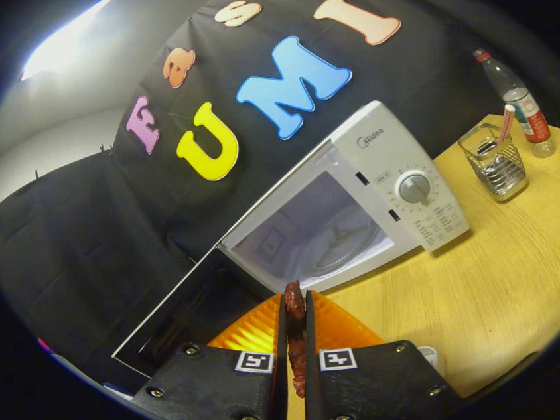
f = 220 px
Operator: What's the camera's distance to the orange ribbed plate at 257,332? Tell me briefly.
Robot: 3.6 inches or so.
Operator: Is it the spot at 335,178 or the spot at 395,131 that's closer to the camera? Answer in a sentence.
Robot: It looks like the spot at 395,131 is nearer.
Operator: Is the microwave at 356,192 or is the spot at 276,103 the farther one from the camera? Answer in a sentence.
Robot: My answer is the spot at 276,103.
Operator: Is the spot at 379,257 farther from the camera than the spot at 154,346, or is it the other way around? Answer in a sentence.
Robot: The spot at 379,257 is further away.
Operator: Which is at a greater distance from the camera, the spot at 249,95 or the spot at 288,47? Answer in a sentence.
Robot: The spot at 249,95 is deeper.
